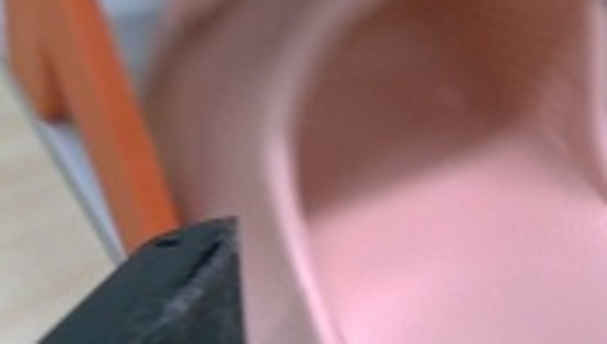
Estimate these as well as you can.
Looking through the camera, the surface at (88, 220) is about 23cm away.
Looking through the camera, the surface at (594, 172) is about 18cm away.
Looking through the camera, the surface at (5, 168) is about 25cm away.
